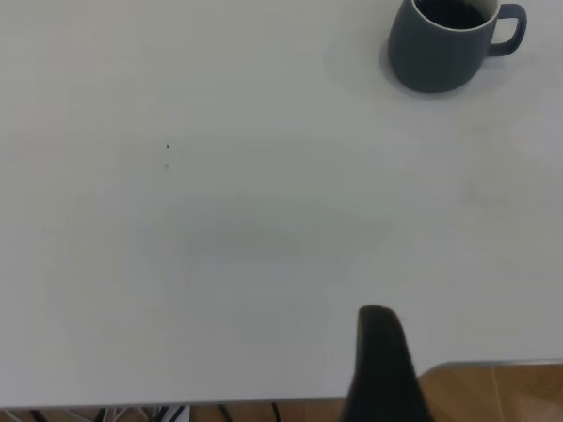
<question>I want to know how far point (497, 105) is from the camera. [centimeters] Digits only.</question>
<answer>56.5</answer>
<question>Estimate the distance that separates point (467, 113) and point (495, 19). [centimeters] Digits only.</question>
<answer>9.1</answer>
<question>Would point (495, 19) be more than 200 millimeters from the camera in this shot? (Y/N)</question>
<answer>Y.</answer>
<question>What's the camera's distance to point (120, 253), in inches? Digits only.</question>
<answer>19.6</answer>
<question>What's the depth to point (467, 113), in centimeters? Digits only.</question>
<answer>56.1</answer>
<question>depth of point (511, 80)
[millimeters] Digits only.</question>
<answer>577</answer>
